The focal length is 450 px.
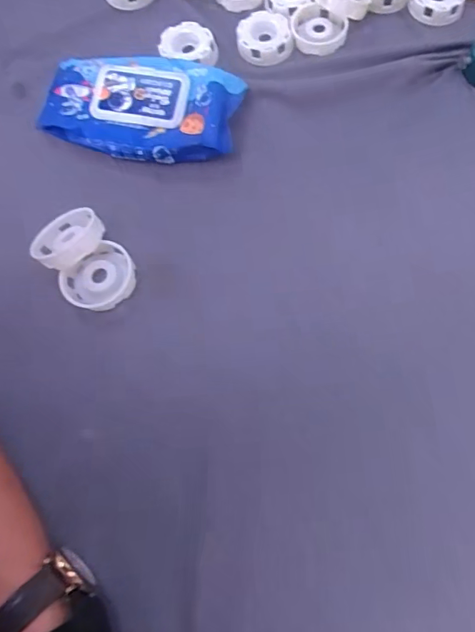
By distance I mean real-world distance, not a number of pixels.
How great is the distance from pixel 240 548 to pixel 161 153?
14.29 inches

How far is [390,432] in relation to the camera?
1.274 feet

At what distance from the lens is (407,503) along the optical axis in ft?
1.221

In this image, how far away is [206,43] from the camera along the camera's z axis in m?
0.485

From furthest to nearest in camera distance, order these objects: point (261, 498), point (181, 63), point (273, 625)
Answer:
point (181, 63), point (261, 498), point (273, 625)

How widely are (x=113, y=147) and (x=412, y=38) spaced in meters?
0.350

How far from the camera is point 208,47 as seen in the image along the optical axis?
0.485m

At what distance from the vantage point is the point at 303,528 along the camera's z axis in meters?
0.389

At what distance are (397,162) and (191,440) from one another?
33.5 centimetres

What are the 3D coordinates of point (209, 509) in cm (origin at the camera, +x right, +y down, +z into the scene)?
(-1.7, 15.8, 40.6)

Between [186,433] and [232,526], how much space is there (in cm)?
8.5

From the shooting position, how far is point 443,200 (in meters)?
0.414

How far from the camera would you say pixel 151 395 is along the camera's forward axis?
1.412ft

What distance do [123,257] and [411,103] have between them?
0.337 metres

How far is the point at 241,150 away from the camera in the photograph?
0.462m

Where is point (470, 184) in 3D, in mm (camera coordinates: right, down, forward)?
(237, -134, 408)

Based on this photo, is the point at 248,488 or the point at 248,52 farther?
the point at 248,52

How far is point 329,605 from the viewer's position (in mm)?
362

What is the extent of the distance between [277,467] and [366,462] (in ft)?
0.254

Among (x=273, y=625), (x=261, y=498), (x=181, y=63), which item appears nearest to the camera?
(x=273, y=625)

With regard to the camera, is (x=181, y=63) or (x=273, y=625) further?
(x=181, y=63)

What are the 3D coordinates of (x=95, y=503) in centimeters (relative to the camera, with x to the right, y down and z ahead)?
(-10.8, 14.8, 41.2)

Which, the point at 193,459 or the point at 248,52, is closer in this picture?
the point at 193,459
